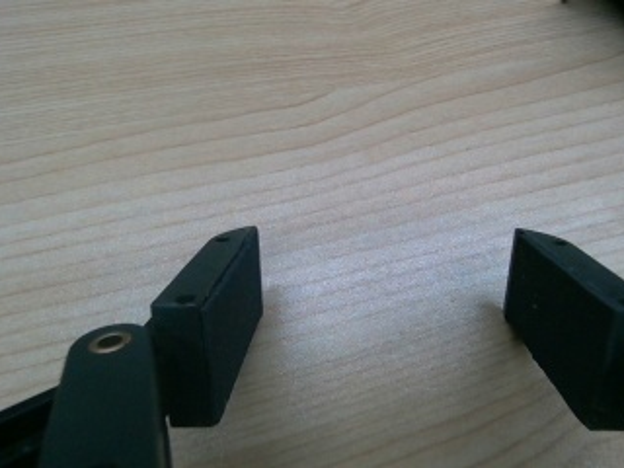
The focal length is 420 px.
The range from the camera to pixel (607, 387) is 63 mm.
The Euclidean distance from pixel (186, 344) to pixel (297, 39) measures 133 mm.
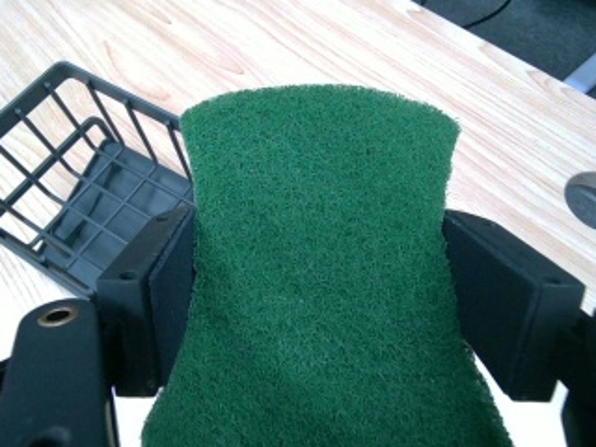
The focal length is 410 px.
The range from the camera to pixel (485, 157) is 303 mm.
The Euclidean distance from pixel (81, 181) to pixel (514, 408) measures 291 mm.
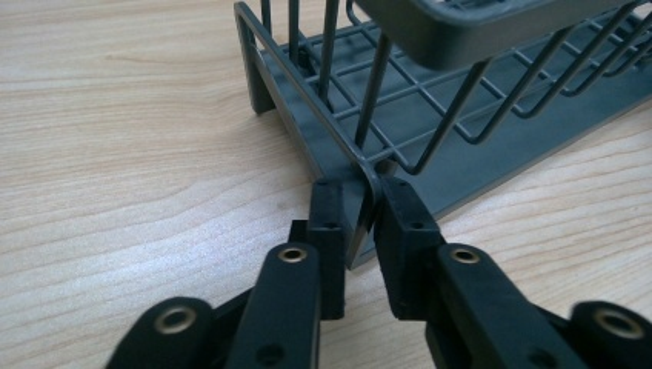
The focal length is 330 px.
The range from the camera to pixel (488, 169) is 142 mm.
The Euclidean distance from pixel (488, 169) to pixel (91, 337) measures 164 mm.
